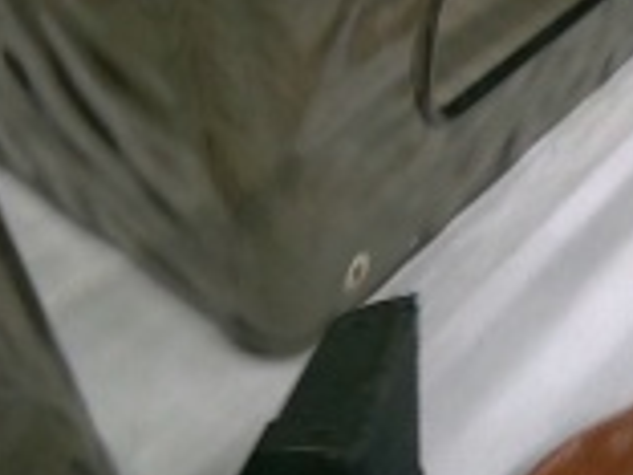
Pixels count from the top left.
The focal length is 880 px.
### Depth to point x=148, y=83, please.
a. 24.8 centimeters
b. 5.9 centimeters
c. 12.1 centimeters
c. 12.1 centimeters

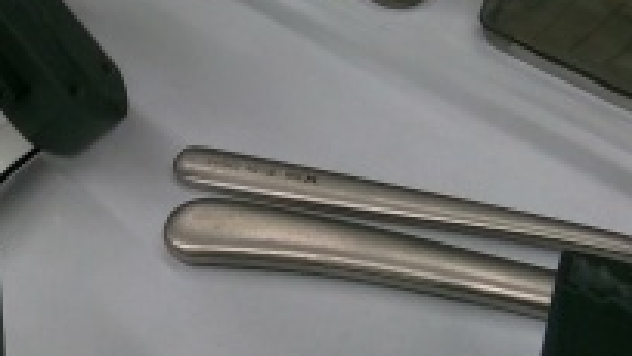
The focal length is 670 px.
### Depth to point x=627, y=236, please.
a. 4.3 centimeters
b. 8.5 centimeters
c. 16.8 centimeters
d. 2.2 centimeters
c. 16.8 centimeters

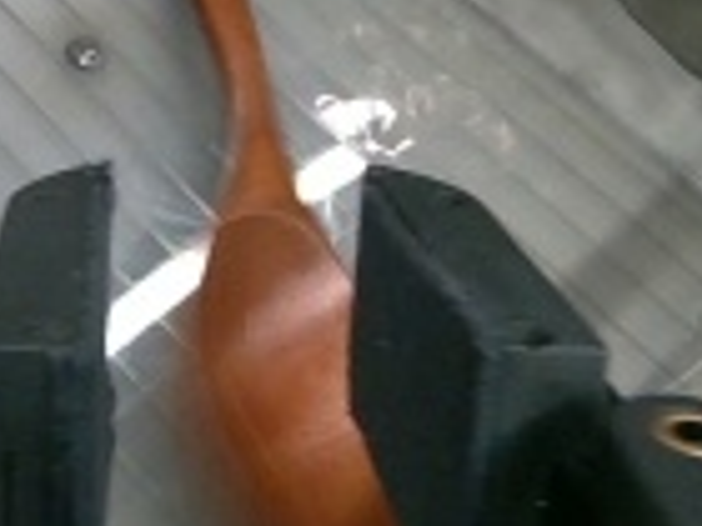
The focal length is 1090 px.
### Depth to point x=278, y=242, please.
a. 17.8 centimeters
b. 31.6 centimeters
a. 17.8 centimeters

